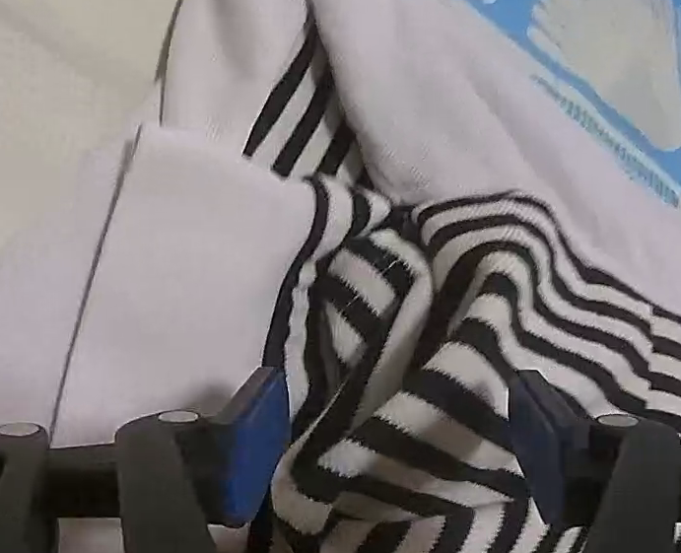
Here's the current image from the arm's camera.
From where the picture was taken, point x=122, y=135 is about 20.2 centimetres away.
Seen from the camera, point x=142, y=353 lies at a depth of 18.8 centimetres.
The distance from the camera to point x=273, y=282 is 21.2 centimetres.
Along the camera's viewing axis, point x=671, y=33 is 41.4 centimetres out.
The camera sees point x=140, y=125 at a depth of 20.2 centimetres.
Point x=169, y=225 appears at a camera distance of 20.0 centimetres.
